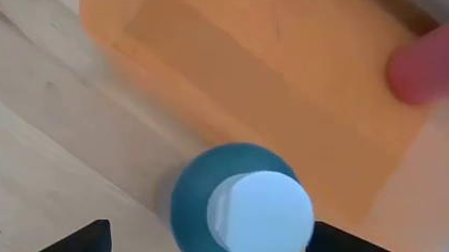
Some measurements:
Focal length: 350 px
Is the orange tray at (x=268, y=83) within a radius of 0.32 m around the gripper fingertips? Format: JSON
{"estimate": true}

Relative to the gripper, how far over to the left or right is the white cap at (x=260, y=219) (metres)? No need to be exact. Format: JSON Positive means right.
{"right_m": 0.01}

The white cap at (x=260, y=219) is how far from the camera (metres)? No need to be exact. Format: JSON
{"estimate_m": 0.09}

